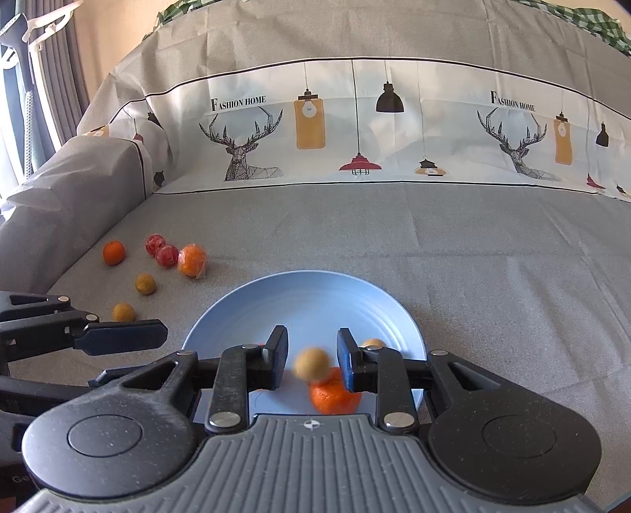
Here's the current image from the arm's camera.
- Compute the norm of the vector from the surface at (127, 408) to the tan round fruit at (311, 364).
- roughly 13.6 cm
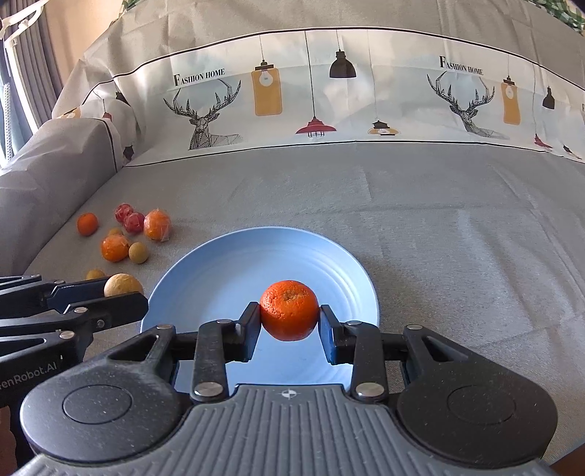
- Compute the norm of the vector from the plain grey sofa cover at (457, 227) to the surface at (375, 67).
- roughly 41.6 cm
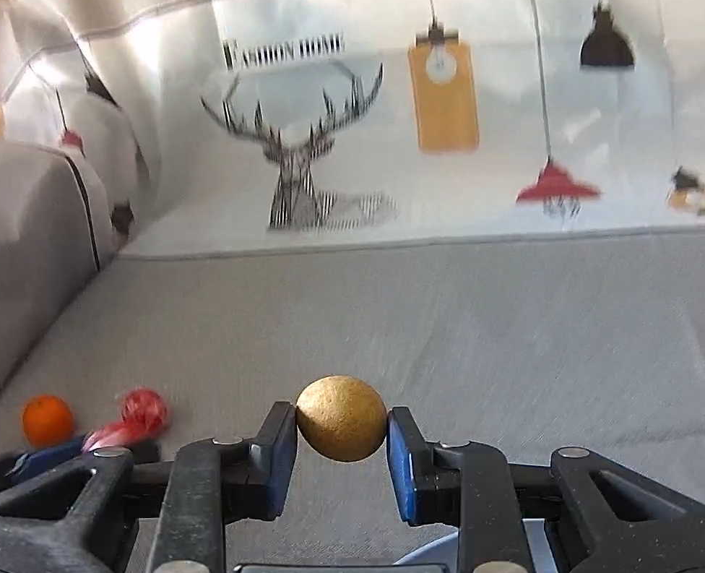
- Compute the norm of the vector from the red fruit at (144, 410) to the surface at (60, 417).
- roughly 7.1 cm
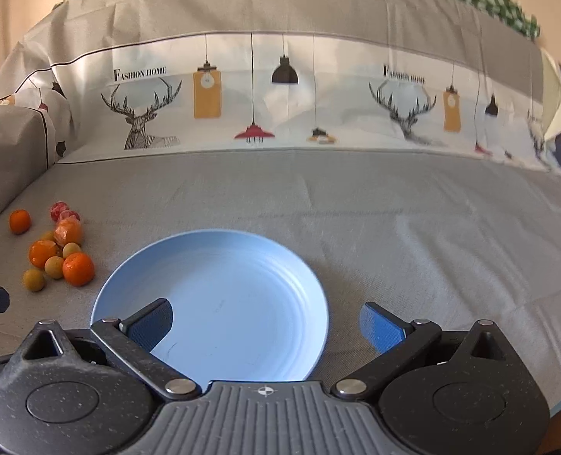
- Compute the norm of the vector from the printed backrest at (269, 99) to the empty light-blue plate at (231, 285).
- roughly 46.1 cm
